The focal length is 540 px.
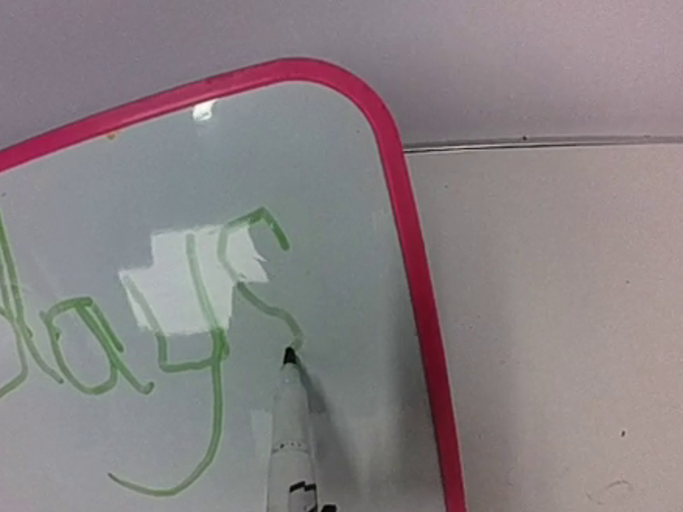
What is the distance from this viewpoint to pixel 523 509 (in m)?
0.260

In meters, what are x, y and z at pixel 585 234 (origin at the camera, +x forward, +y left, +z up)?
(0.384, -0.188, 0.018)

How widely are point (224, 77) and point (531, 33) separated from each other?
1.310 feet

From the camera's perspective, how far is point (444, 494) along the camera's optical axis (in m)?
0.141

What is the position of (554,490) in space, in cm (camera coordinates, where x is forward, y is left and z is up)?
(26.3, -12.1, -12.8)

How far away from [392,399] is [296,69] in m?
0.087

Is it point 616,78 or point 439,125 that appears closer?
point 616,78

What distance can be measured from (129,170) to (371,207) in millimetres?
61

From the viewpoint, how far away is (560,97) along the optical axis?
1.561ft

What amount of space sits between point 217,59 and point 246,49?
35 millimetres

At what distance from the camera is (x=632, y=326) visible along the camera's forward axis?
1.058 ft

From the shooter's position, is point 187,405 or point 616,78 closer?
point 187,405

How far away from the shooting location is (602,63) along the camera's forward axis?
0.440m

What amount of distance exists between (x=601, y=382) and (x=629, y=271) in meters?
0.096

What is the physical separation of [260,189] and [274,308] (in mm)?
30

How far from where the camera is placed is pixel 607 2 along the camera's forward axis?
39.6 centimetres

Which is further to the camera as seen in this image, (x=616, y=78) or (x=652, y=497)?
(x=616, y=78)

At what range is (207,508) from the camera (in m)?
0.140

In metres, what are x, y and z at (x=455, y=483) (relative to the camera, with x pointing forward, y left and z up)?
(0.141, -0.033, -0.064)

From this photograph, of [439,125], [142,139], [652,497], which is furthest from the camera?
[439,125]

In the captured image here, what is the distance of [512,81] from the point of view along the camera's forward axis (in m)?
0.474

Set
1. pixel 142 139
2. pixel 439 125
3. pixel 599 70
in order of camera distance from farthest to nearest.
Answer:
pixel 439 125 → pixel 599 70 → pixel 142 139

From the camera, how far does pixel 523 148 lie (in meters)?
0.465
